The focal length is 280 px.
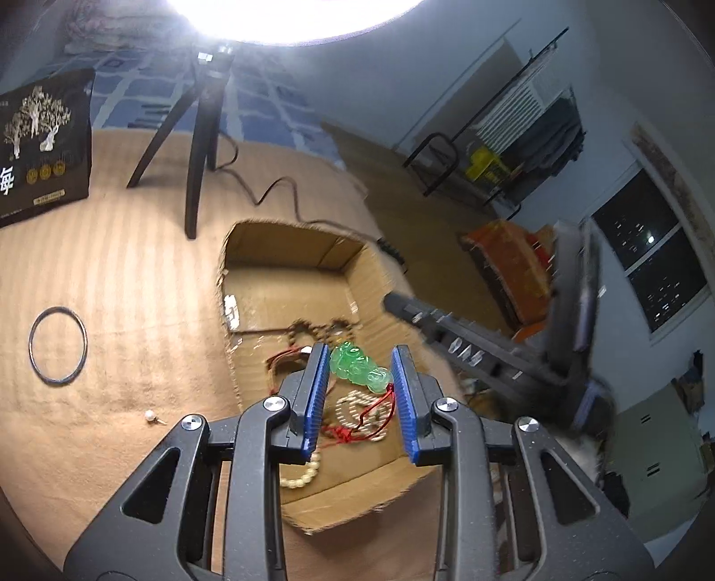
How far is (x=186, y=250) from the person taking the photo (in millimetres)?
254

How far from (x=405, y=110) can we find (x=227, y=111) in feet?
5.32

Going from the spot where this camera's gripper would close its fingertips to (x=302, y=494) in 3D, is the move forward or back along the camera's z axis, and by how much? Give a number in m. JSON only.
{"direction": "forward", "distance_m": 0.049}

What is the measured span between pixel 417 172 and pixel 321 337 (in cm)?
188.4

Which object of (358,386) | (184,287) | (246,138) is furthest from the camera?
(246,138)

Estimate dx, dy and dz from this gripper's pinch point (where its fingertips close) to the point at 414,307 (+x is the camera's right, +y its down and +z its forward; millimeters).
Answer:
(40, -17, 65)

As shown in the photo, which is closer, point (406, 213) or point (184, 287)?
point (184, 287)

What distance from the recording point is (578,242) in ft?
0.36

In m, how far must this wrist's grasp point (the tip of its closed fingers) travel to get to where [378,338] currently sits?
0.18

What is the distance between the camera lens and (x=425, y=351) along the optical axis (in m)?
0.38

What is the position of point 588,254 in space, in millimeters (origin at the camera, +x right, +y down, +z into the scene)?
(119, -14, 105)

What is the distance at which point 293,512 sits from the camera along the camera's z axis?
156mm

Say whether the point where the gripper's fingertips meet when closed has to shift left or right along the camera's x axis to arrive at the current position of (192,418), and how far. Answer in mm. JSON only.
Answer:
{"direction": "left", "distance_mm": 50}

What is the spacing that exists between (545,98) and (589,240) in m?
2.14

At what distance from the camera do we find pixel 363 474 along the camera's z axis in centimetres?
22.2

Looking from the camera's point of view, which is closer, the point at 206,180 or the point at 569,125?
the point at 206,180

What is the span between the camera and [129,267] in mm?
202

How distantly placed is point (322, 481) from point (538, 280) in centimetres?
149.6

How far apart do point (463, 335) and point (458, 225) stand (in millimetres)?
1852

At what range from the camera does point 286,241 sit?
28.3cm

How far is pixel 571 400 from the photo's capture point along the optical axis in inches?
3.74

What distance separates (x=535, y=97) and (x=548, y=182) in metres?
1.10

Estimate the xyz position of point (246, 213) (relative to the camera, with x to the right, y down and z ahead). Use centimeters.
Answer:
(-14.6, -9.0, 33.3)

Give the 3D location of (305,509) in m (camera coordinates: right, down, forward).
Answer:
(-0.042, 0.182, 0.162)

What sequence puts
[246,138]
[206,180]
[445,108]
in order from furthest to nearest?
[445,108] > [246,138] > [206,180]

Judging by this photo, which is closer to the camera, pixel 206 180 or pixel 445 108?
pixel 206 180

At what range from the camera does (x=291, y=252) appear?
11.76 inches
